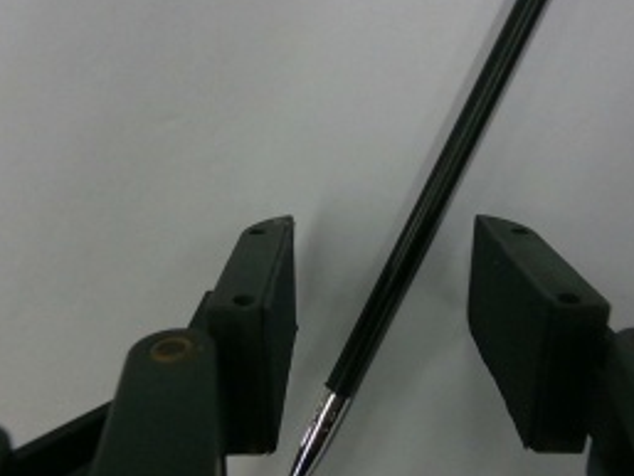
Guess how far point (457, 72) is from the lens.
A: 0.111m
B: 0.876m
C: 0.222m
D: 0.441m
Answer: A: 0.111m
What distance is the pen near (462, 124) from the camera at?
A: 0.065m
B: 0.191m
C: 0.111m
Answer: C: 0.111m
Taking point (566, 284) as the reference, how far behind it is point (413, 43) in depth?
A: 0.043m
B: 0.084m
C: 0.022m
D: 0.011m
Answer: A: 0.043m
Estimate the camera's range to point (423, 450).
A: 0.116m
B: 0.469m
C: 0.233m
Answer: A: 0.116m
Would you say point (529, 60) lies more than 0.05m from where the camera is?
A: No
B: Yes
Answer: B: Yes
Would you say point (257, 134) lies more than 0.16m from where the camera is?
A: Yes
B: No
Answer: B: No
Estimate depth: point (141, 210).
A: 0.086m
B: 0.172m
C: 0.122m
D: 0.061m
Answer: C: 0.122m
